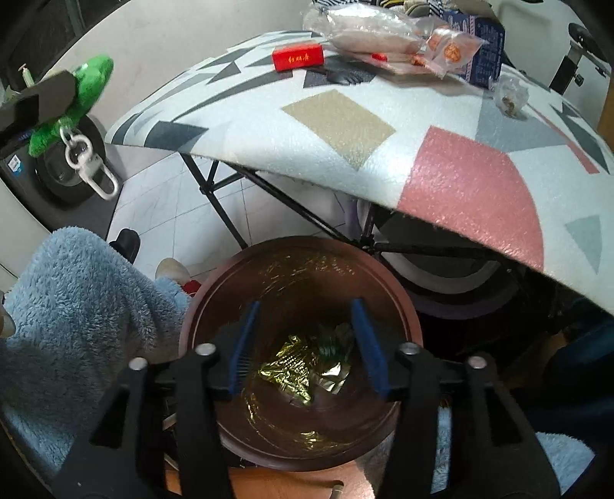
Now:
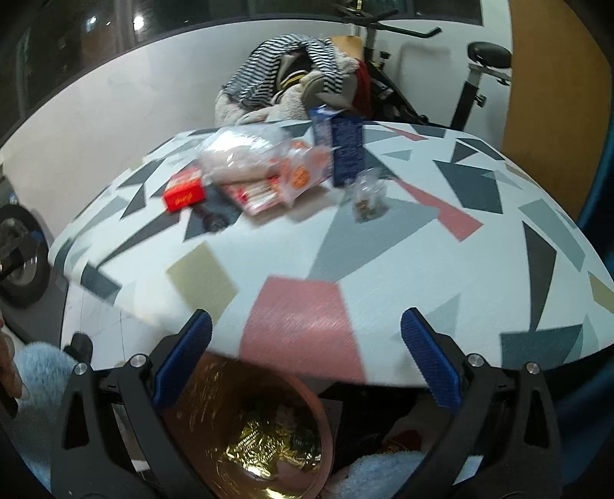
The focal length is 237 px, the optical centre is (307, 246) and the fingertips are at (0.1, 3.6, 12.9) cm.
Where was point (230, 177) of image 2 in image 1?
[364, 42]
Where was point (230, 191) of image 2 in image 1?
[359, 57]
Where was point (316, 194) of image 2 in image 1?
[455, 82]
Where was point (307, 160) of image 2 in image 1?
[458, 41]
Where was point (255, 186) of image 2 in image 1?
[392, 55]
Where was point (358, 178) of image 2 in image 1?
[502, 79]
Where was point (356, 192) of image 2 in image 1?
[499, 91]
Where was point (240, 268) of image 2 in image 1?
[391, 113]
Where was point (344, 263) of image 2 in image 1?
[506, 142]
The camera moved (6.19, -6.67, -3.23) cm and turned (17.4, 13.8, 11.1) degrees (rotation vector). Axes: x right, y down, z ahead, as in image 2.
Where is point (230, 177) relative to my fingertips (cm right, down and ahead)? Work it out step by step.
Match in image 1: (364, 42)
Lens distortion: too large to triangulate
Depth by eye ≈ 25.2 cm
Right of the camera ≈ -8.7 cm
Down from the camera ≈ -7.9 cm
Offset = (right, down, depth) − fingertips = (-8.7, -7.9, 25.2) − (0.1, 3.6, 12.9) = (-8.8, -11.5, 12.3) cm
Between the fingers? no
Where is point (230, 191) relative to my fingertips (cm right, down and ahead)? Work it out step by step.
Match in image 1: (359, 57)
Lens distortion: too large to triangulate
Depth by eye ≈ 25.9 cm
Right of the camera ≈ -8.9 cm
Down from the camera ≈ -6.3 cm
Offset = (right, down, depth) − fingertips = (-8.9, -6.3, 25.9) − (0.1, 3.6, 12.9) = (-9.0, -9.9, 13.0) cm
Between the fingers? no
